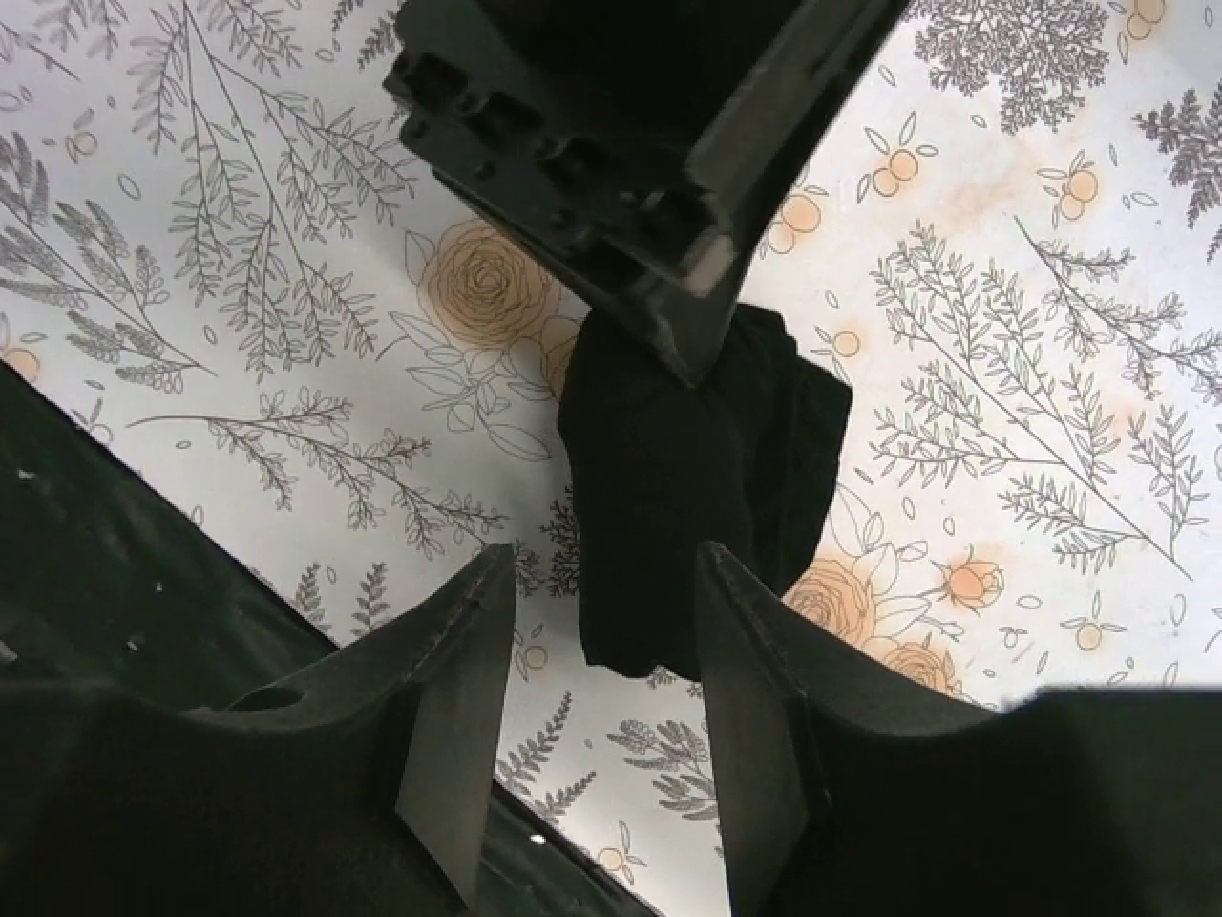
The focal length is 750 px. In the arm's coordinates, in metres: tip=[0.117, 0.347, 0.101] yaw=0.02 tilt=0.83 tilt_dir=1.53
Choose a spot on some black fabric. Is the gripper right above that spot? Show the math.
Black fabric: pixel (728, 459)
Where the gripper would land: (595, 536)
Error right in the image ≈ 0.033 m
Error up in the image ≈ 0.018 m
Image right, in the arm's axes = (cos(yaw), sin(yaw)) = (cos(0.02), sin(0.02)) = (1.000, 0.020)
Image up, in the arm's axes = (-sin(yaw), cos(yaw)) = (-0.020, 1.000)
Move = error right × image right + error up × image up = 0.033 × (1.000, 0.020) + 0.018 × (-0.020, 1.000) = (0.033, 0.019) m
Goal = tip + move = (0.117, 0.347) + (0.033, 0.019) = (0.150, 0.366) m
Length of the move = √(0.033² + 0.019²) = 0.038 m
Lined up (within 0.02 m)? 0.038 ≥ 0.02, so no
